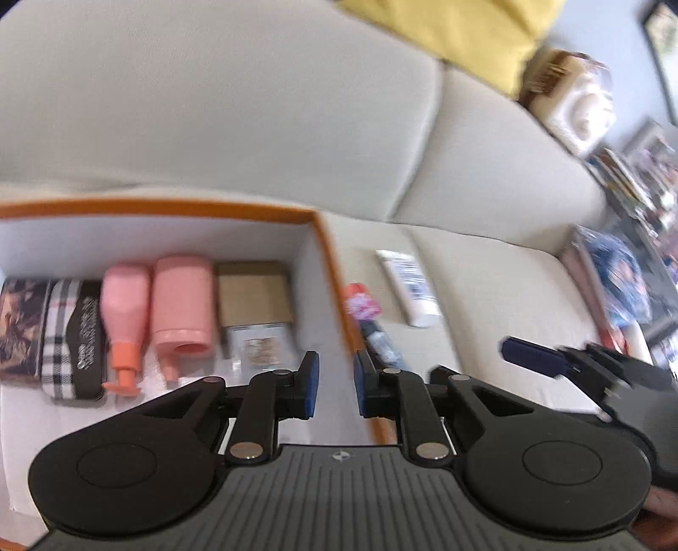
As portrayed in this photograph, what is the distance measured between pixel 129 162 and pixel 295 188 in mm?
226

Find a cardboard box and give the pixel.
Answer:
[254, 292]

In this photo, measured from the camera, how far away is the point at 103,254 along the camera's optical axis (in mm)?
194

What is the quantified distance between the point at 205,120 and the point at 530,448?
1.281 feet

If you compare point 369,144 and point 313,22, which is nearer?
point 313,22

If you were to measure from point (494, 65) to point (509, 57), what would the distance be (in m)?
0.047

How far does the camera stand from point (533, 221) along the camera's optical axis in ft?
2.160

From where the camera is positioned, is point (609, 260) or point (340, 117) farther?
point (609, 260)

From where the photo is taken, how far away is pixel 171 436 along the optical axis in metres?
0.059

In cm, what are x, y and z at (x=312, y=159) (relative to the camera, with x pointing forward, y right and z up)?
(39.0, -4.1, 16.7)

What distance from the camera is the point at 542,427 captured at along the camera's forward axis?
0.199ft

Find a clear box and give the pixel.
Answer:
(259, 343)

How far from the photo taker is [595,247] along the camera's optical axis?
2.196 ft

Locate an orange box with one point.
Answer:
[326, 271]

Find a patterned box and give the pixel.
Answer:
(19, 322)

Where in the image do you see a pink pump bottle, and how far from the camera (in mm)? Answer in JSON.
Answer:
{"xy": [125, 309], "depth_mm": 192}

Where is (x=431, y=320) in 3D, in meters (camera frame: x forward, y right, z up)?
(0.366, 0.104, -0.040)

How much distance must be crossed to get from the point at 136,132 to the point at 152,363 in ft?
0.845

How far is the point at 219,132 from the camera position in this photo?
0.318 meters

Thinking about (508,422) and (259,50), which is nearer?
(508,422)

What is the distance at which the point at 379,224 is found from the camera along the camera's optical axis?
1.490 ft

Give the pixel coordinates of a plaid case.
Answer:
[72,334]

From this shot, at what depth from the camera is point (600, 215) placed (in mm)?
793
